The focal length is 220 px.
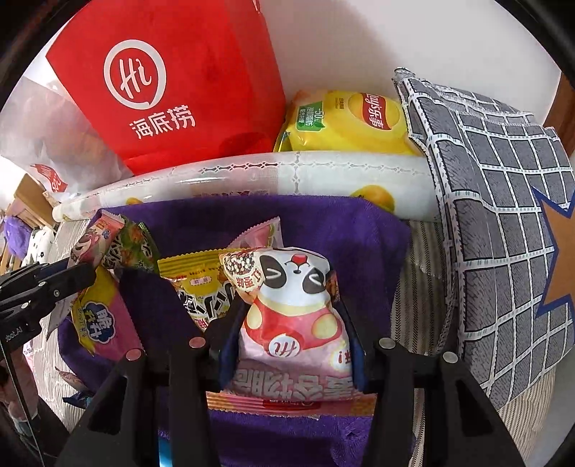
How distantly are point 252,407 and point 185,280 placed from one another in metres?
0.073

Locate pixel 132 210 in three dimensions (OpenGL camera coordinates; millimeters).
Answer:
(-178, 38, -200)

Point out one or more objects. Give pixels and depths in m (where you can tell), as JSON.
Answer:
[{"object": "grey checked cushion", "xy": [503, 215]}, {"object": "yellow chips bag", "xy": [344, 121], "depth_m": 0.195}, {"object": "rolled patterned sheet", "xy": [251, 172], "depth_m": 0.171}, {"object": "puffy panda packet", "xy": [295, 316], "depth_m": 0.081}, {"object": "red paper bag", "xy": [172, 89], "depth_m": 0.137}, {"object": "purple cloth-lined basket", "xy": [323, 223], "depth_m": 0.164}]

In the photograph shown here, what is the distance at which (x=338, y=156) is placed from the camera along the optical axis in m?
0.165

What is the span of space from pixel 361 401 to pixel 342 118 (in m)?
0.232

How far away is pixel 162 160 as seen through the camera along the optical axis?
223 mm

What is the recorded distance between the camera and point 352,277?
0.473 feet

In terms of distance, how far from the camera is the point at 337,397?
0.065 m

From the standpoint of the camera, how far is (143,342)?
161 millimetres

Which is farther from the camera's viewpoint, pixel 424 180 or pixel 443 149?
pixel 424 180

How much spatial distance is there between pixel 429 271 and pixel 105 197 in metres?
0.369

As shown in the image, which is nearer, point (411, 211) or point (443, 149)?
point (443, 149)

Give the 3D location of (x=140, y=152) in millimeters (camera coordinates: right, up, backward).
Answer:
(-191, 115, -215)

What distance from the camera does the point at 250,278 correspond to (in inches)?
3.72

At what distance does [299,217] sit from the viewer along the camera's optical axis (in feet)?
0.556

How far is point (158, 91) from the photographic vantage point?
136 mm

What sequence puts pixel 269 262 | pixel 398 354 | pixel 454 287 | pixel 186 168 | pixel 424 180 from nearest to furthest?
pixel 398 354 < pixel 269 262 < pixel 454 287 < pixel 424 180 < pixel 186 168

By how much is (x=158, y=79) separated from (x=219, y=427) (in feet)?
0.957
